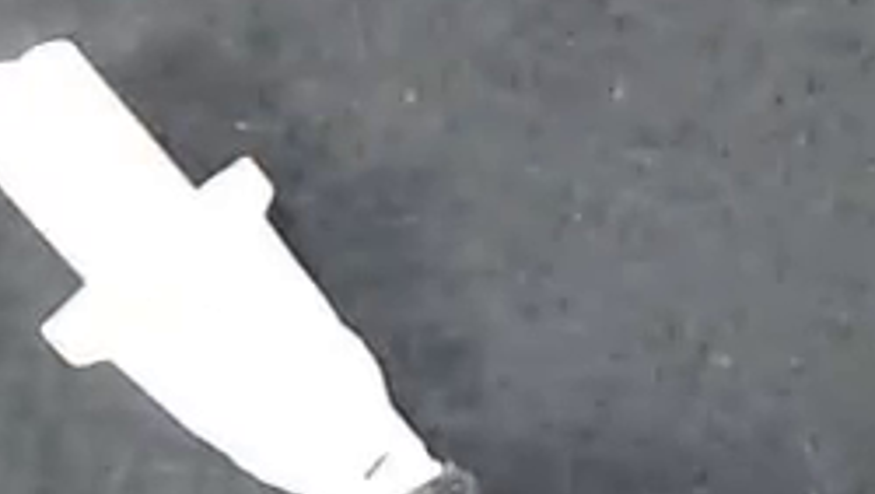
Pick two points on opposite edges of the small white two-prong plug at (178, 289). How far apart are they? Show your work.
True size: about 1.9 cm
Endpoints: (65, 358), (275, 231)
Size in pixels = sqrt((275 - 65)^2 + (358 - 231)^2) = 245 px
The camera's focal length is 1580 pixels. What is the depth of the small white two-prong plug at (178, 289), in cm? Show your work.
Distance = focal length * true size / size in pixels = 1580 * 1.9 / 245 = 12.3 cm
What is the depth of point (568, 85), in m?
0.130
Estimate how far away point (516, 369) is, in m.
0.130
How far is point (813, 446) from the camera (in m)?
0.133
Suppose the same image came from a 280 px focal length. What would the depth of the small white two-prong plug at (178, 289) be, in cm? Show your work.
Distance = focal length * true size / size in pixels = 280 * 1.9 / 245 = 2.2 cm
